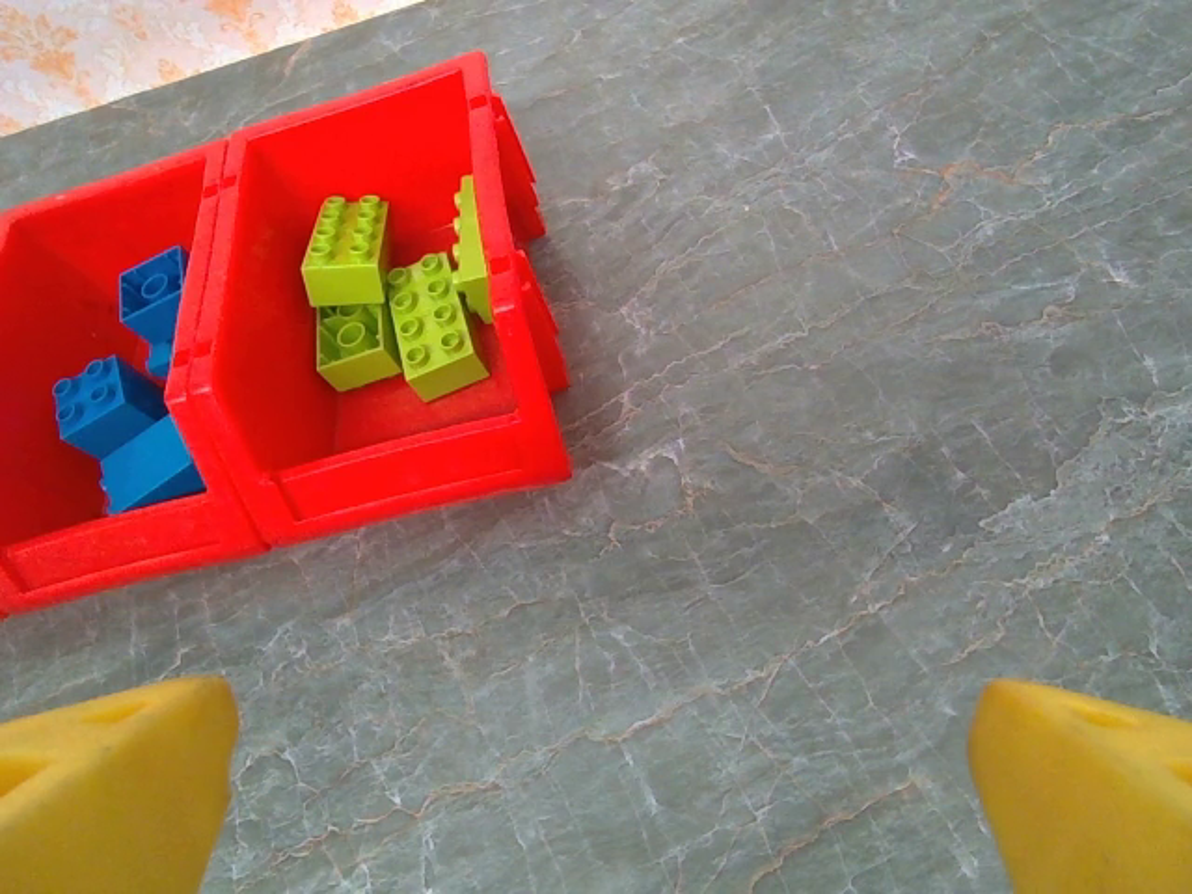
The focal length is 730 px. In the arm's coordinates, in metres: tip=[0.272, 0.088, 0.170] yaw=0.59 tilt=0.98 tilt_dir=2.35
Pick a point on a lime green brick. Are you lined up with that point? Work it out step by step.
Lime green brick: pixel (440, 362)
Going straight down, the gripper lands at: (741, 784)
Gap right in the image ≈ -0.108 m
Gap up in the image ≈ 0.162 m
Image right, in the arm's axes = (cos(yaw), sin(yaw)) = (cos(0.59), sin(0.59)) = (0.831, 0.556)
Image up, in the arm's axes = (-sin(yaw), cos(yaw)) = (-0.556, 0.831)
Move = gap right · image right + gap up · image up = -0.108 · (0.831, 0.556) + 0.162 · (-0.556, 0.831) = (-0.180, 0.075) m
Target = tip + move = (0.272, 0.088) + (-0.180, 0.075) = (0.092, 0.163) m
Distance to move = √((-0.180)² + 0.075²) = 0.195 m
Lined up (within 0.02 m)? 0.195 ≥ 0.02, so no
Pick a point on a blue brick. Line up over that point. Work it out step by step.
Blue brick: pixel (108, 401)
Going straight down, the gripper lands at: (741, 784)
Gap right in the image ≈ -0.253 m
Gap up in the image ≈ 0.151 m
Image right, in the arm's axes = (cos(yaw), sin(yaw)) = (cos(0.59), sin(0.59)) = (0.831, 0.556)
Image up, in the arm's axes = (-sin(yaw), cos(yaw)) = (-0.556, 0.831)
Move = gap right · image right + gap up · image up = -0.253 · (0.831, 0.556) + 0.151 · (-0.556, 0.831) = (-0.294, -0.015) m
Target = tip + move = (0.272, 0.088) + (-0.294, -0.015) = (-0.022, 0.073) m
Distance to move = √((-0.294)² + (-0.015)²) = 0.294 m
Already lined up (within 0.02 m)? 0.294 ≥ 0.02, so no
